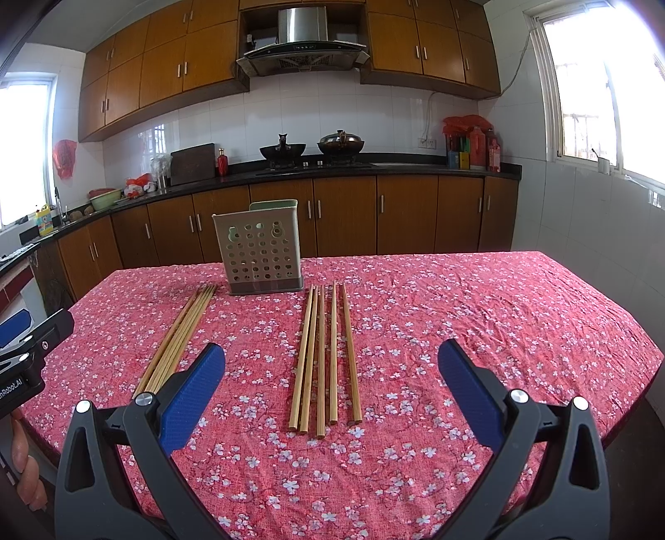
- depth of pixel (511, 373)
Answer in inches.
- 8.8 inches.
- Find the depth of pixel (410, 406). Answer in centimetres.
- 21.5 centimetres.
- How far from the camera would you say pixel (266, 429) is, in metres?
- 0.197 metres.
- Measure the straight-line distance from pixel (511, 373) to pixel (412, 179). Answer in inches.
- 57.2 inches.
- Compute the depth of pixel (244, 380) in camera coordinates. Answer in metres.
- 0.251 metres.
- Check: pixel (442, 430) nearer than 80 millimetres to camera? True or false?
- False.
